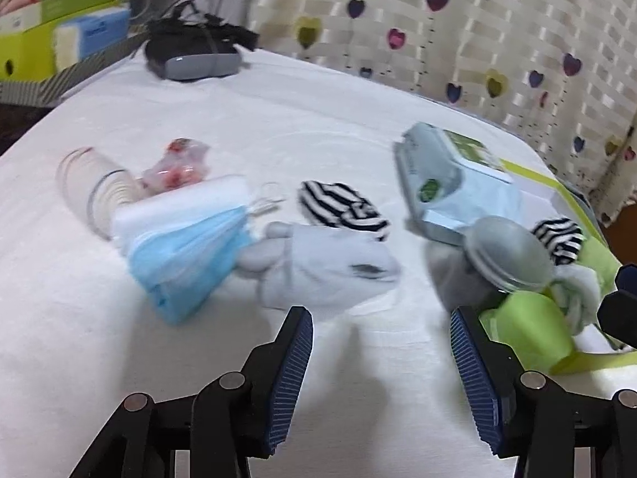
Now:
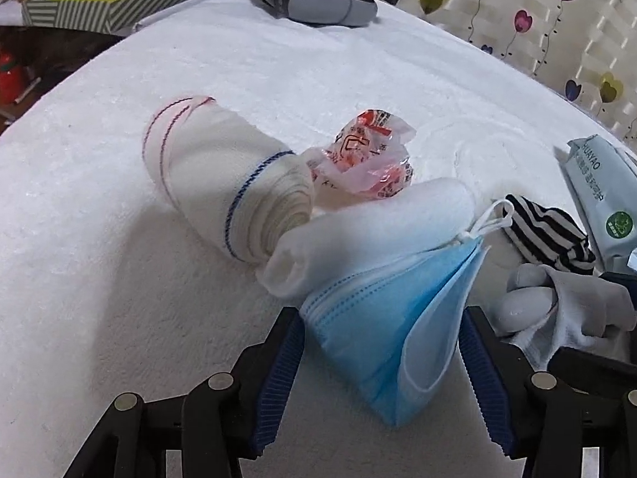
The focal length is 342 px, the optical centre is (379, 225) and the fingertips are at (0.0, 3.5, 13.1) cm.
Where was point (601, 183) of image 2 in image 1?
[416, 160]
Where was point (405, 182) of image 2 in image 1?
[196, 180]
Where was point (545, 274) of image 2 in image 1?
[286, 229]
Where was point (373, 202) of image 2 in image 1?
[164, 192]
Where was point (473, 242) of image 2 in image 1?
[236, 209]
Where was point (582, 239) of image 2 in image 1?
[355, 202]
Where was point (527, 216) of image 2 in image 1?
[315, 193]
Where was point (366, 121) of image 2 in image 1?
[171, 147]
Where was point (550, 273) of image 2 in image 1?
[292, 227]
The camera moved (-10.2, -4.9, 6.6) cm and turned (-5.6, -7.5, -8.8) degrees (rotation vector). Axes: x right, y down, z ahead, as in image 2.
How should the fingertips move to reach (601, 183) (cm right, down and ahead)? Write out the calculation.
Match in image 1: (416, 160)
Lens distortion: too large to triangulate
Depth ≈ 25.0 cm
Right of the camera ≈ 19.2 cm
Down from the camera ≈ -3.7 cm
Offset = (right, down, depth) - fingertips = (19.2, -3.7, 25.0) - (0.0, 3.5, 13.1) = (19.2, -7.2, 11.9) cm
Would the fingertips close on that exact spot? no
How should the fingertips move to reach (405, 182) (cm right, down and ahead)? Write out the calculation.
Match in image 1: (196, 180)
Lens distortion: too large to triangulate
Depth ≈ 14.0 cm
Right of the camera = (x - centre x) * depth / focal length = (405 - 379) * 14.0 / 342 = 1.1 cm
Down from the camera = (y - centre y) * depth / focal length = (182 - 225) * 14.0 / 342 = -1.8 cm
Offset = (right, down, depth) - fingertips = (1.1, -1.8, 14.0) - (0.0, 3.5, 13.1) = (1.1, -5.3, 0.9) cm
Would the fingertips close on that exact spot? no
